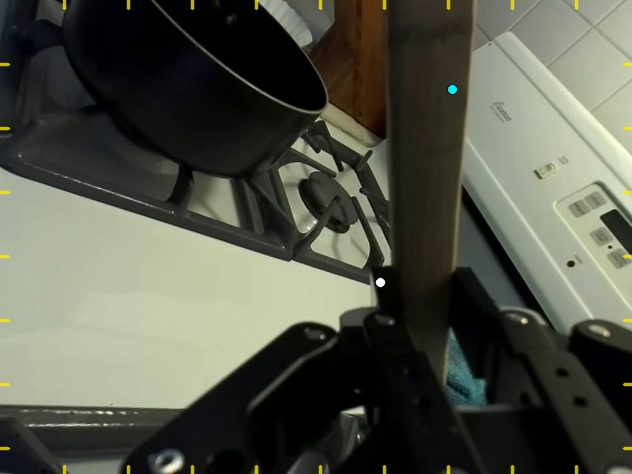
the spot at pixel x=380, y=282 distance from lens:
15.3 cm
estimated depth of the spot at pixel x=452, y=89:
12.0 cm
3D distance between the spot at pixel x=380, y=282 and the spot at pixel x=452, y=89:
6.2 cm
